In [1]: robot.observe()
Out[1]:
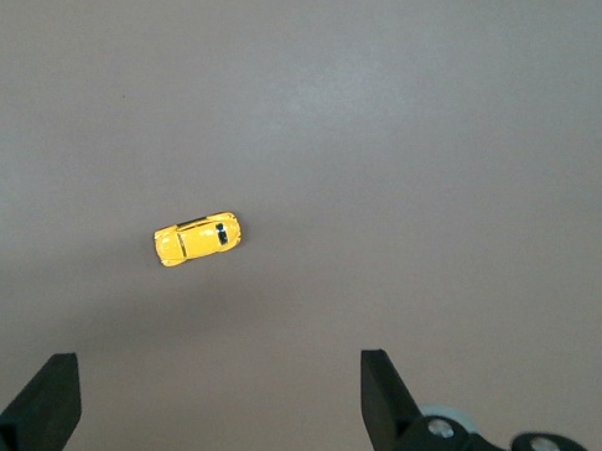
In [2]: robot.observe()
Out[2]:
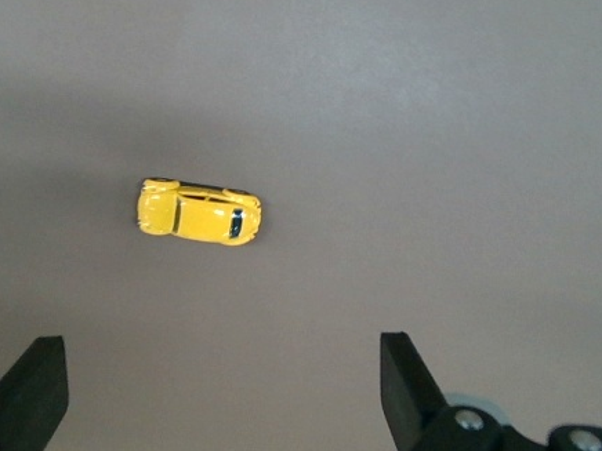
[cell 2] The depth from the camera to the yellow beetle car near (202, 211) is 17 inches.
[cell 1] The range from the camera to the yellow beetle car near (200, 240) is 22 inches.
